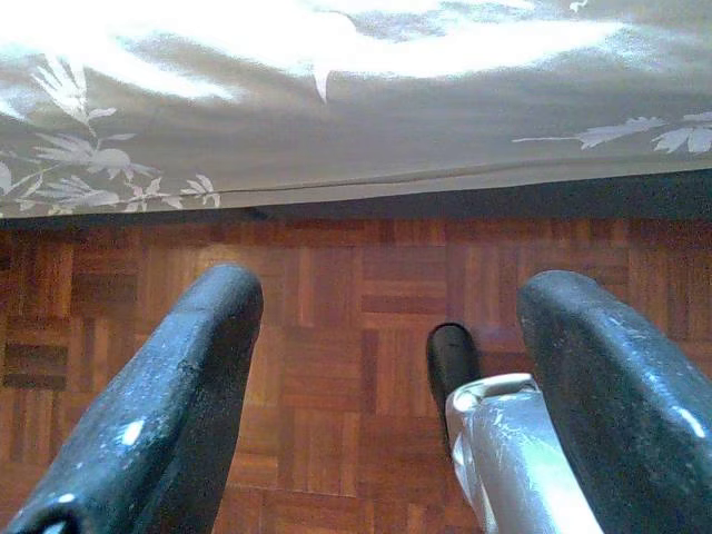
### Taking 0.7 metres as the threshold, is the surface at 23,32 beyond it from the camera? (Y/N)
N

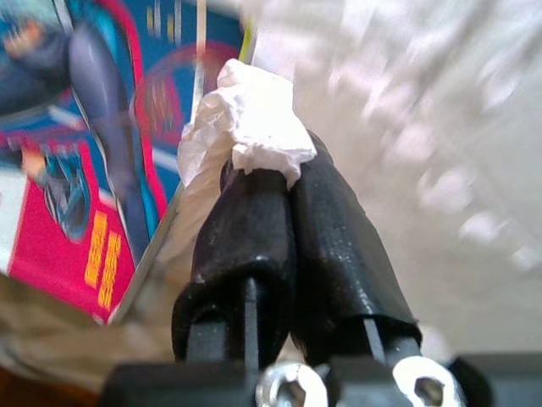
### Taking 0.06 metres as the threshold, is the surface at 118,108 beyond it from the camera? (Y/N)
Y

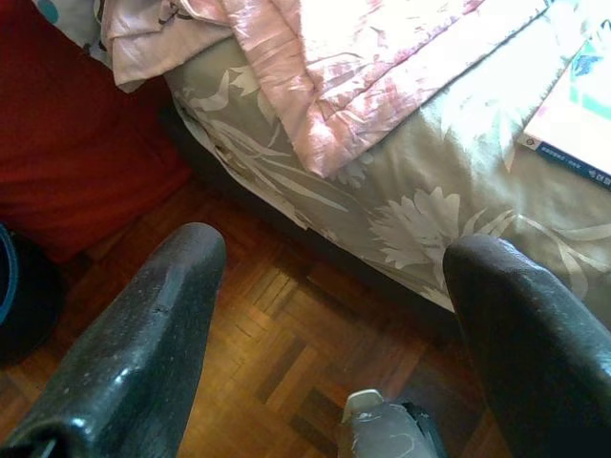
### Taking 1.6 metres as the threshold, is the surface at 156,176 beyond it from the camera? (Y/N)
N

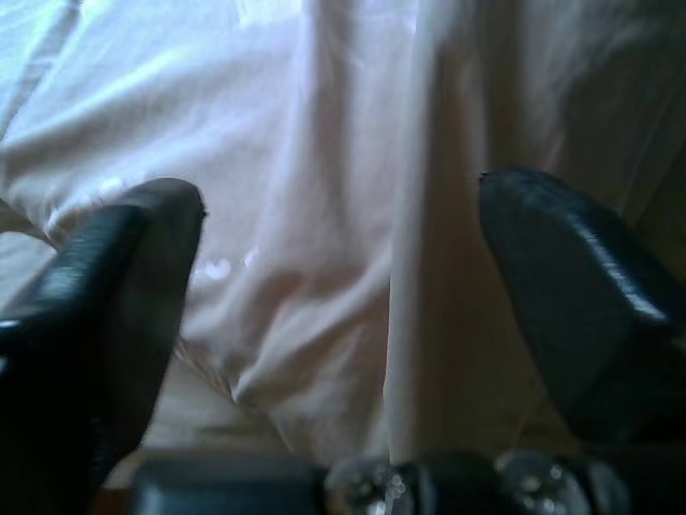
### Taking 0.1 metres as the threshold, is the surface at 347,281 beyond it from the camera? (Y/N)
Y

